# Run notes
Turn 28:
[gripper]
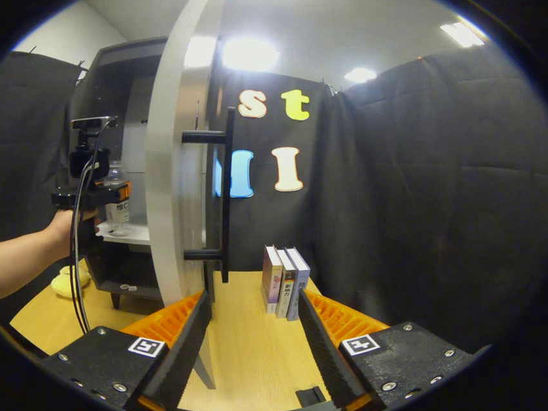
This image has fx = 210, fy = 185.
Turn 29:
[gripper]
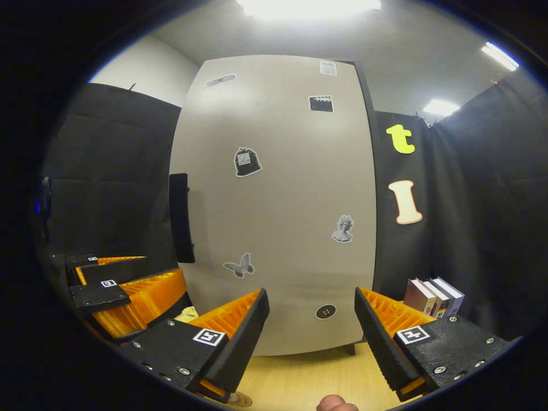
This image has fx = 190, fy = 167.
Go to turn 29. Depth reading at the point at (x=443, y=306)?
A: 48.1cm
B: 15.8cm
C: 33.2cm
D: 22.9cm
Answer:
D: 22.9cm
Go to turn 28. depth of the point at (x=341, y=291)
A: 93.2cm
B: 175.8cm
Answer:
A: 93.2cm
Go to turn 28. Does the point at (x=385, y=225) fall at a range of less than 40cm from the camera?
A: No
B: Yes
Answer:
A: No
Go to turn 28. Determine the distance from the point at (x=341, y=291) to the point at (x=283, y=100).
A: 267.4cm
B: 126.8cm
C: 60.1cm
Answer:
B: 126.8cm
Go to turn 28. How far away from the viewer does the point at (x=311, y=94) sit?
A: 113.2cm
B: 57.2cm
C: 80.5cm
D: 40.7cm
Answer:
A: 113.2cm
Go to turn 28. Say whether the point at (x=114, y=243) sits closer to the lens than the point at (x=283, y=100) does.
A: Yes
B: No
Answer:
A: Yes
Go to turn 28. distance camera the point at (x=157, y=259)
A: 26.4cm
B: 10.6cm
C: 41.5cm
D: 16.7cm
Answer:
B: 10.6cm
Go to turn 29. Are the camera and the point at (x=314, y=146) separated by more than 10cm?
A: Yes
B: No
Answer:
A: Yes
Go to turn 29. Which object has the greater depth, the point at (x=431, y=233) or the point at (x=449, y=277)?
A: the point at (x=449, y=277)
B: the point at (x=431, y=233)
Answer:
B: the point at (x=431, y=233)
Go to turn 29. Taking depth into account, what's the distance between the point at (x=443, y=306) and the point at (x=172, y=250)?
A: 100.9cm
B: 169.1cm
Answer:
A: 100.9cm
